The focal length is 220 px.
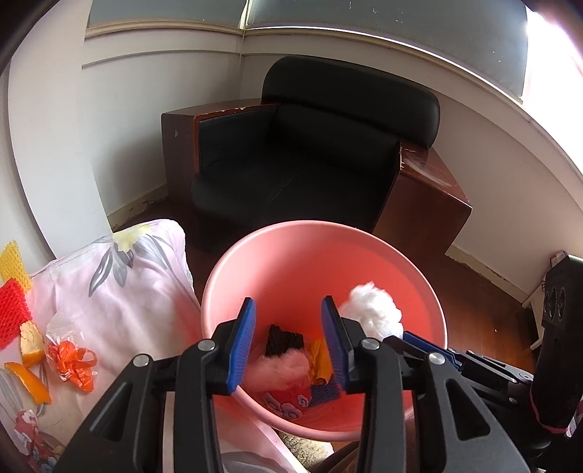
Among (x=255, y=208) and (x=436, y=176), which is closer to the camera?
(x=436, y=176)

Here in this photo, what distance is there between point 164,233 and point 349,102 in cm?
86.8

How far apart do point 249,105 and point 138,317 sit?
80.3 centimetres

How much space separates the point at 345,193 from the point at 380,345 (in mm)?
650

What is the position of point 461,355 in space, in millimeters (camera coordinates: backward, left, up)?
(-123, -134, -85)

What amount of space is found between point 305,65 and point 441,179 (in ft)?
2.62

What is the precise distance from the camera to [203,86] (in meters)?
0.94

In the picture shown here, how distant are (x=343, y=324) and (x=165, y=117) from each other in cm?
76.4

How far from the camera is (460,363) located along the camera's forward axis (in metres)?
0.11

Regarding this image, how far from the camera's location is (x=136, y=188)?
925mm

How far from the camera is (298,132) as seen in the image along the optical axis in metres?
0.85

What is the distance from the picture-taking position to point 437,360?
6.4 centimetres

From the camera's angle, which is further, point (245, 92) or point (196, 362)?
point (245, 92)

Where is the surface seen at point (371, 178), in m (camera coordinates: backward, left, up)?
(-0.802, -0.315, 0.267)

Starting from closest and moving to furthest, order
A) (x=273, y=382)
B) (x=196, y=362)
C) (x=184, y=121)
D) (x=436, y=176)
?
(x=196, y=362) < (x=273, y=382) < (x=436, y=176) < (x=184, y=121)

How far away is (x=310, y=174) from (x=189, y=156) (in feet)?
1.31

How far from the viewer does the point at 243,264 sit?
21.7cm

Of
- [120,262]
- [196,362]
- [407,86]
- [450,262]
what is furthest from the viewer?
[450,262]

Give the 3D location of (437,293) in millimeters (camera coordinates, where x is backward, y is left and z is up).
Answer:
(-879, -694, -219)

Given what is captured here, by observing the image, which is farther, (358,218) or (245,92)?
(245,92)

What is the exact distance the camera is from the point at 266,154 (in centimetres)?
81.0

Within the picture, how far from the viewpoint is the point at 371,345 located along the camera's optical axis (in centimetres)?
7.5

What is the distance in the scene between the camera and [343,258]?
0.27 m
